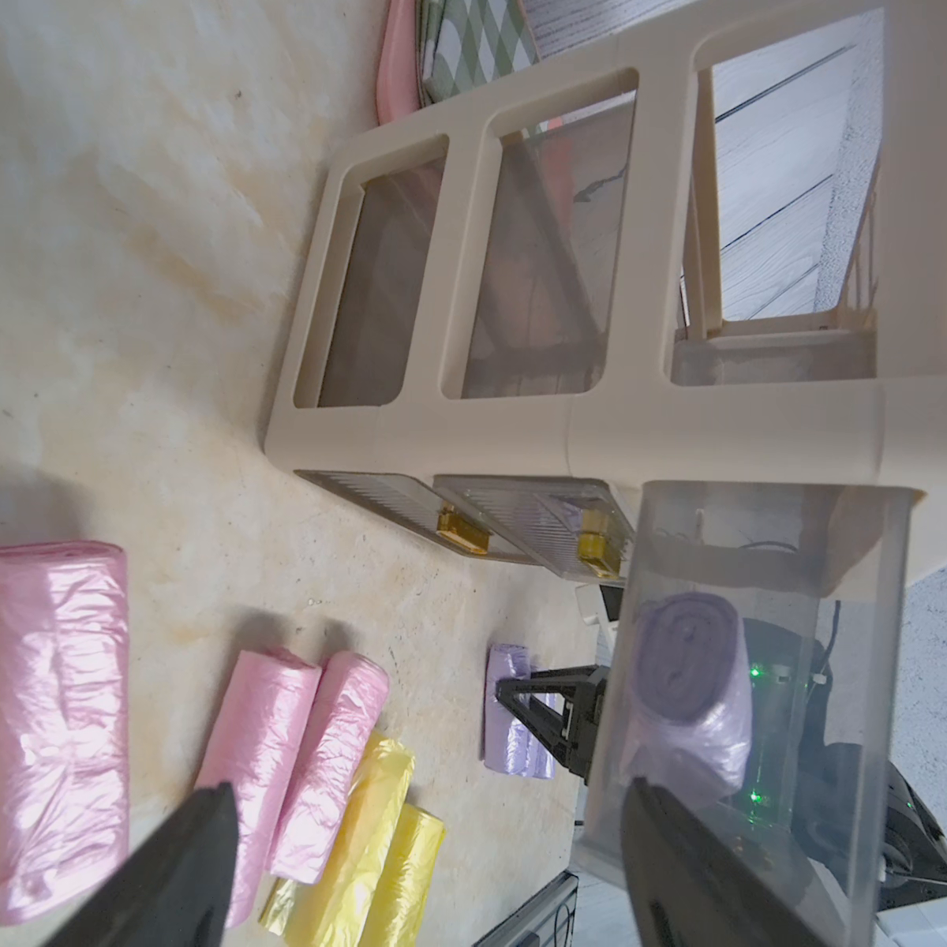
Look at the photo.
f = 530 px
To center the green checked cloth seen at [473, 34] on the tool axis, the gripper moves 40 mm to the right and 187 mm up.
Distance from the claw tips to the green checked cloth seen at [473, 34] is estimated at 429 mm.
